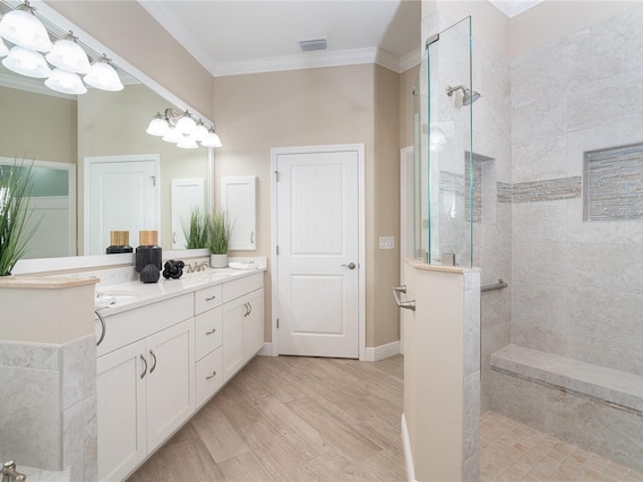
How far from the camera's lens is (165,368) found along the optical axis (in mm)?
1604

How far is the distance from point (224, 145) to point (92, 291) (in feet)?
8.11

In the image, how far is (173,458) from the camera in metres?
1.64

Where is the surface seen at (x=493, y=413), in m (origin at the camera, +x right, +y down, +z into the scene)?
(1.17, 1.18, 2.10)

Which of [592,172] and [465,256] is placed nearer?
[465,256]

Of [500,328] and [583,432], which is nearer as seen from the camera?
[583,432]

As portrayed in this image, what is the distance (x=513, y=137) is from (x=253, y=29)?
231 centimetres

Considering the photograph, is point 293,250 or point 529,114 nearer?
point 529,114

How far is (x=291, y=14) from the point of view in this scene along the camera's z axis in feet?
8.06

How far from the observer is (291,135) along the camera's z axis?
3.05 meters

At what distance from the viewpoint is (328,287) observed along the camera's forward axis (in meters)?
3.02

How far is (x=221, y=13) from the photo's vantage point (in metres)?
2.43

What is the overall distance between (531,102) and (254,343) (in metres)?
2.95

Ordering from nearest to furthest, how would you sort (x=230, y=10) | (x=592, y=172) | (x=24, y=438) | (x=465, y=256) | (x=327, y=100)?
(x=24, y=438) → (x=465, y=256) → (x=592, y=172) → (x=230, y=10) → (x=327, y=100)

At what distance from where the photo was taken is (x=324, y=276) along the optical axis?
302 cm

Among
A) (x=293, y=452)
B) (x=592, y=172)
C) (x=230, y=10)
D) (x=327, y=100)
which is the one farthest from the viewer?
(x=327, y=100)

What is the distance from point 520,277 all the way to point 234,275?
85.8 inches

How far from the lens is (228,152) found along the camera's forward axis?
3148mm

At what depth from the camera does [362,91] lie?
9.71 feet

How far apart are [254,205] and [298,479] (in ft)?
7.41

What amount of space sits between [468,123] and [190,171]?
231 cm

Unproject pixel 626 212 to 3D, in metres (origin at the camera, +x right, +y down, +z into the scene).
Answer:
(1.90, -0.18, 1.91)

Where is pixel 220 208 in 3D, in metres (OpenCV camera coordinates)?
(-1.05, -0.33, 3.15)
